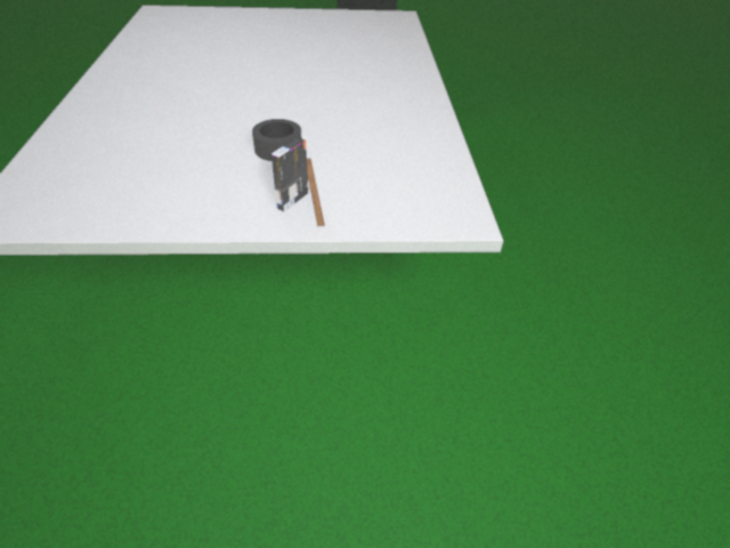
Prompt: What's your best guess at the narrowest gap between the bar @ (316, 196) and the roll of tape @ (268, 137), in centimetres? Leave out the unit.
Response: 2.2

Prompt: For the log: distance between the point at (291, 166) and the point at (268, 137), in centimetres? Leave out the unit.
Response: 26.6

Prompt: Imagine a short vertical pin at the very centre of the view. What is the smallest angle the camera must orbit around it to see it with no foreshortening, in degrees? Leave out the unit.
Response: 43

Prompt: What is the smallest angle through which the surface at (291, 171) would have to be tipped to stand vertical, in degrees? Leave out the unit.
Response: 0

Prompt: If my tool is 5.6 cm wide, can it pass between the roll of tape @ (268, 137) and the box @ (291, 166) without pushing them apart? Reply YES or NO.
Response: YES.

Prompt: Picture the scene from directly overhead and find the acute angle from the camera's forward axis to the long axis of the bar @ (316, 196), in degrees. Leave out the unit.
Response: 12

